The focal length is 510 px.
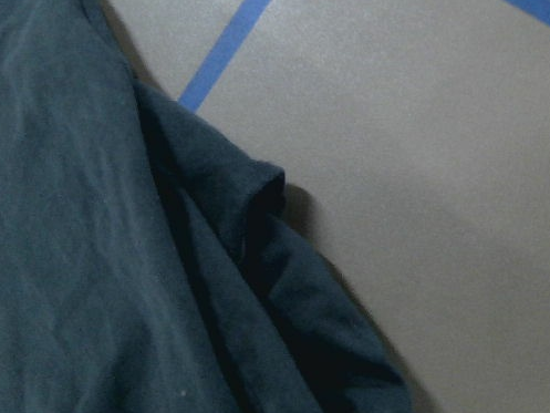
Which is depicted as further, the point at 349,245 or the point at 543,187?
the point at 349,245

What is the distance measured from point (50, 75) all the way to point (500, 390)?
0.666 feet

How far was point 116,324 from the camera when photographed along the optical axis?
0.204 meters

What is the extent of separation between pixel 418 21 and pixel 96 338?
17.3 centimetres

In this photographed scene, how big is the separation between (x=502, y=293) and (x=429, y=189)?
42mm

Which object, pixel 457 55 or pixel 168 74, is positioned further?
pixel 168 74

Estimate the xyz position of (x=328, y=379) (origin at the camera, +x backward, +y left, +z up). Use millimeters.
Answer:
(-175, -18, -59)

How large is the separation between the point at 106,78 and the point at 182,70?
3.0 cm

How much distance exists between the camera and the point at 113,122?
7.72 inches

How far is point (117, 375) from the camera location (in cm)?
20.1

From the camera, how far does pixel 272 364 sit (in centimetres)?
17.0

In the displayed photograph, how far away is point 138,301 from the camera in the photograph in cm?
19.8

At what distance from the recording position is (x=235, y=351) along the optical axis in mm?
173

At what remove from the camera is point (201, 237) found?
0.605ft

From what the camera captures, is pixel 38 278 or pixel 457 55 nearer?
pixel 457 55

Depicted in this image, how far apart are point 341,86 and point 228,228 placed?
0.067m

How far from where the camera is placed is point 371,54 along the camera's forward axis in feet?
0.607

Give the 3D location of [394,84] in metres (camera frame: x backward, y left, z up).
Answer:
(-0.181, -0.043, 0.044)

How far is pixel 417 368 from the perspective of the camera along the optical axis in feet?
0.570

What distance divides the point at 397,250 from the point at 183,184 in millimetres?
82

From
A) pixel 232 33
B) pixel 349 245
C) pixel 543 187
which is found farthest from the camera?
pixel 232 33

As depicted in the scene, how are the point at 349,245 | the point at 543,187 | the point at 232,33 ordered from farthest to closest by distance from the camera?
1. the point at 232,33
2. the point at 349,245
3. the point at 543,187

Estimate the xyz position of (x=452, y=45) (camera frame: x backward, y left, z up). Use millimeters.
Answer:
(-175, -62, 56)
